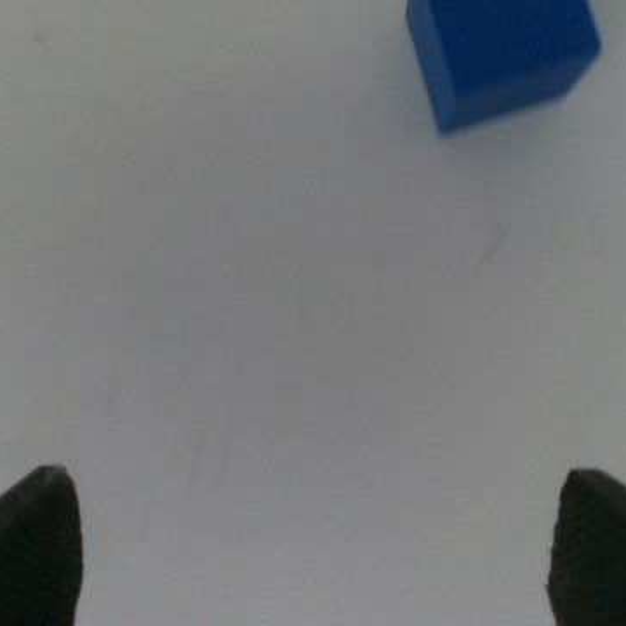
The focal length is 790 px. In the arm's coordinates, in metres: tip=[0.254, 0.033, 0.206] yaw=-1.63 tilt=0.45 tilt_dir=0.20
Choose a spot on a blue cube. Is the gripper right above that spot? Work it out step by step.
Blue cube: pixel (508, 51)
Where the gripper would land: (351, 432)
Gap right in the image ≈ 0.053 m
Gap up in the image ≈ 0.130 m
Image right, in the arm's axes = (cos(yaw), sin(yaw)) = (cos(-1.63), sin(-1.63)) = (-0.059, -0.998)
Image up, in the arm's axes = (-sin(yaw), cos(yaw)) = (0.998, -0.059)
Move = gap right · image right + gap up · image up = 0.053 · (-0.059, -0.998) + 0.130 · (0.998, -0.059) = (0.127, -0.061) m
New position = tip + move = (0.254, 0.033) + (0.127, -0.061) = (0.381, -0.028) m
Length of the move = √(0.127² + (-0.061)²) = 0.141 m
Lined up (within 0.02 m)? 0.141 ≥ 0.02, so no
